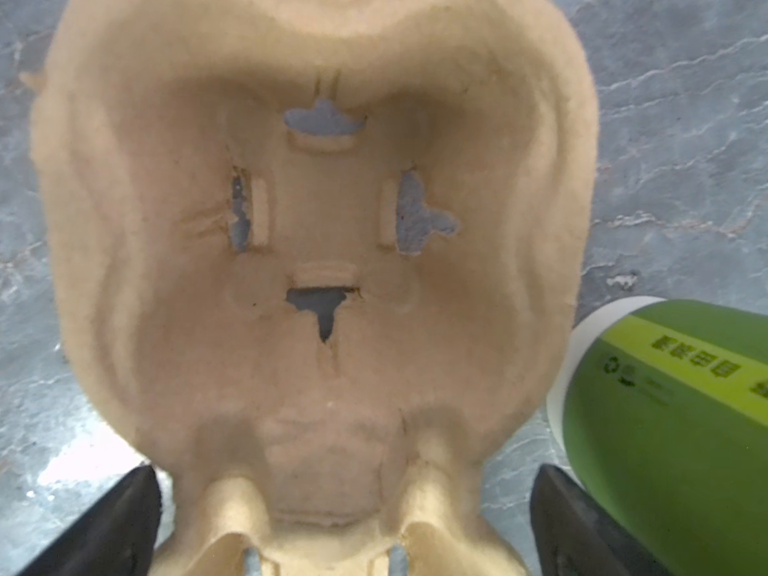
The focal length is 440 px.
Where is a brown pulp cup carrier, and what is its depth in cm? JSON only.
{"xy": [321, 206], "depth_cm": 12.1}
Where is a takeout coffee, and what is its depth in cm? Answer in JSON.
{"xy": [765, 441], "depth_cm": 7.5}
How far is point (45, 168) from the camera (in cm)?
7.4
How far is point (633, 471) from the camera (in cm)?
9.5
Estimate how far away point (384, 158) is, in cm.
12.0
